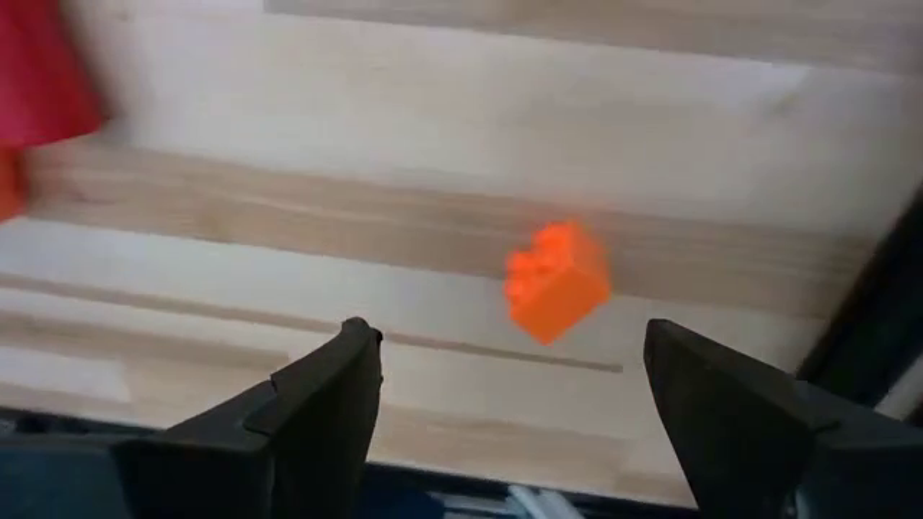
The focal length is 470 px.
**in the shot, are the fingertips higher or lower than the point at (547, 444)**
The fingertips are higher in the shot.

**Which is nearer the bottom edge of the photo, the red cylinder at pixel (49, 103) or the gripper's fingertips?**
The gripper's fingertips are nearer the bottom of the photo than the red cylinder at pixel (49, 103).

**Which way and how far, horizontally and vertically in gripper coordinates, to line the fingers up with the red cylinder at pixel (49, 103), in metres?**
It's 0.149 metres to the left and 0.051 metres up.

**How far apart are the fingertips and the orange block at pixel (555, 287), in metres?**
I estimate 0.046 metres.

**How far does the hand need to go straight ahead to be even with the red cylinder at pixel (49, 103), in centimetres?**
Still 6.7 centimetres.

